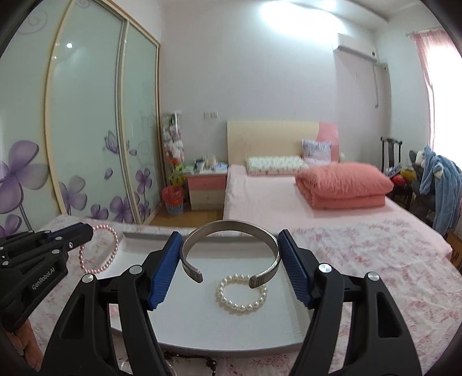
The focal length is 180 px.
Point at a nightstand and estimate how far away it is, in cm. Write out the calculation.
Location: (207, 186)
Opposite edges: (206, 170), (206, 210)
Size in the image = 210 − 170 = 40 px
True size ≈ 47.0 cm
Distance from the camera = focal length × true size ÷ size in the image = 180 × 47.0 ÷ 40 = 211.5 cm
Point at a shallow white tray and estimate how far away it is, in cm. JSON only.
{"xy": [190, 323], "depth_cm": 17.4}
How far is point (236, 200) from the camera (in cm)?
128.0
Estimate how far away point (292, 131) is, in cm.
204.0
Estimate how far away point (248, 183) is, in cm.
159.4
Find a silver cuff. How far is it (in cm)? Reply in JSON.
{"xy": [225, 225], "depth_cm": 13.5}
